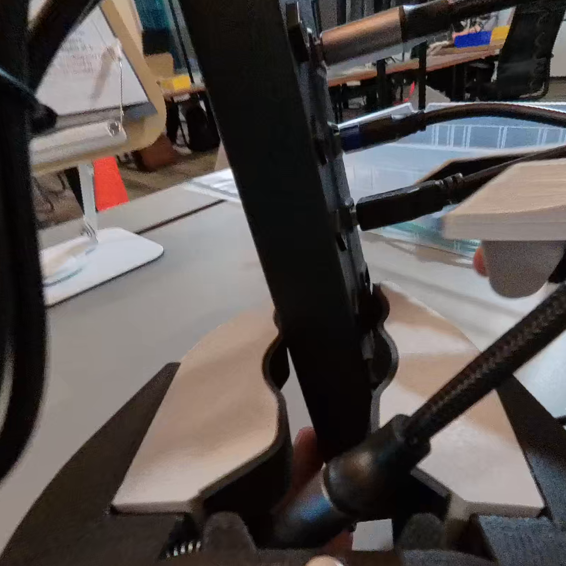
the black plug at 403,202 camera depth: 0.118 metres
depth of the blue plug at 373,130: 0.115 metres
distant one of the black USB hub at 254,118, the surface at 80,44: the surface at 80,44
